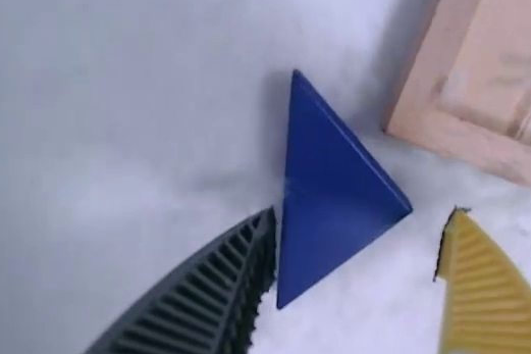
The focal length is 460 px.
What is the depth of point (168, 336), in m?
0.084
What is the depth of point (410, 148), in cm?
12.8
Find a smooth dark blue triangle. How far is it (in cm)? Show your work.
Location: (343, 201)
Edges: (285, 189), (405, 197)
Size in the image = √((405 − 285)² + (197 − 189)²) = 120 px
Physical size ≈ 3.1 cm
Distance = focal length × physical size / size in the image = 460 × 3.1 / 120 = 11.9 cm
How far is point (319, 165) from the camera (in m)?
0.116
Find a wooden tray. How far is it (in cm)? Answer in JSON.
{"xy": [516, 87], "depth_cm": 12.2}
